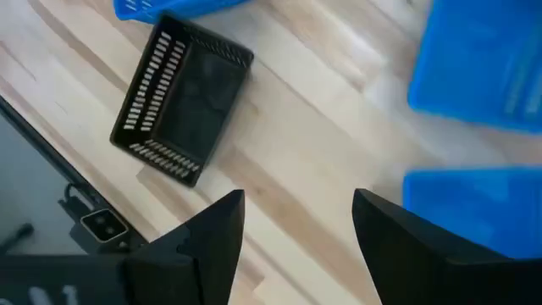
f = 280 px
If the left and right halves of the photo were swapped, would the part of the blue basket at pixel (477,84) end up in the left half?
yes

Does the blue basket at pixel (477,84) appear somewhere other than left of the photo's centre?
yes

